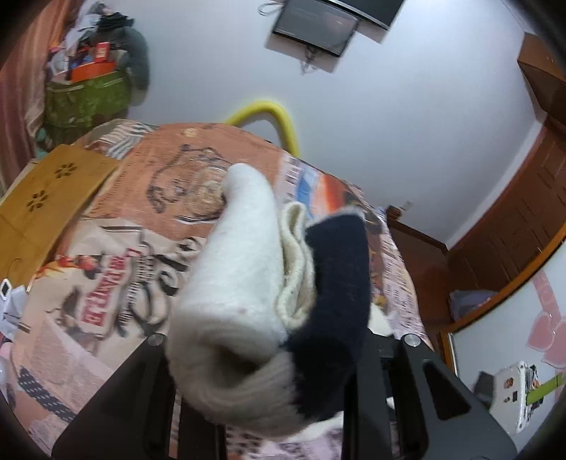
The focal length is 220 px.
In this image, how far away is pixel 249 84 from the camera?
3.467 ft

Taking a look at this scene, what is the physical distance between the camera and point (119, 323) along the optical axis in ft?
0.673

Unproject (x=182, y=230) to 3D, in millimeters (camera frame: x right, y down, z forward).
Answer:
(-211, 3, 419)

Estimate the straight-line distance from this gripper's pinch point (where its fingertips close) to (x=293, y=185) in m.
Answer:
0.474

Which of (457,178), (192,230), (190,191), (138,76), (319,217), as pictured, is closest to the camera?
(192,230)

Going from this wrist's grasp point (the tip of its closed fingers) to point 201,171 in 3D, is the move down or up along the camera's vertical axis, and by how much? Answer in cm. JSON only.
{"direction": "up", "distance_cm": 17.3}

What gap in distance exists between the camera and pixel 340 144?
1.301 m

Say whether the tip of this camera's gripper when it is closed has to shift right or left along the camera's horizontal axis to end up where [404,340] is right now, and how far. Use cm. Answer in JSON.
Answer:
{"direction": "right", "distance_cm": 4.6}

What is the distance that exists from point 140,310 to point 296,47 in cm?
131.2

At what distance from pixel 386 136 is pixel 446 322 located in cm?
148.9

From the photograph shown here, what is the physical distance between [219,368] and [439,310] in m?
1.884

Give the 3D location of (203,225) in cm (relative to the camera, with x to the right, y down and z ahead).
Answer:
(-16.7, -0.6, 43.0)

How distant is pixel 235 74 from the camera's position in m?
1.006

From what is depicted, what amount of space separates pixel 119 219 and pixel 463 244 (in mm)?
2557

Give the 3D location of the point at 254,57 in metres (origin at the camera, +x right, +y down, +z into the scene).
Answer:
(-0.162, -0.966, 0.935)

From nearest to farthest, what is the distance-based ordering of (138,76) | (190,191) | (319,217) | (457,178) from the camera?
1. (190,191)
2. (319,217)
3. (138,76)
4. (457,178)

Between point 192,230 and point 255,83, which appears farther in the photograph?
point 255,83

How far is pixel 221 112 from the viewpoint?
1.177 metres

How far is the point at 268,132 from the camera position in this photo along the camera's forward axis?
1.273 m

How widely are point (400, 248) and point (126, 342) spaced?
1828 mm

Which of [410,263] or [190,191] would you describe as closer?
[190,191]

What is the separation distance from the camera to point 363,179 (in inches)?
58.02

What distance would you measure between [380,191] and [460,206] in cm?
91.7

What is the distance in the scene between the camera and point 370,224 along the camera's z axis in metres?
0.602

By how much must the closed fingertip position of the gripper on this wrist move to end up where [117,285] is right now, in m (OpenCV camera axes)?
(-0.262, 0.055, 0.130)

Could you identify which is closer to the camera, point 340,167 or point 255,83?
point 255,83

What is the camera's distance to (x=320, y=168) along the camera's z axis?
4.704 ft
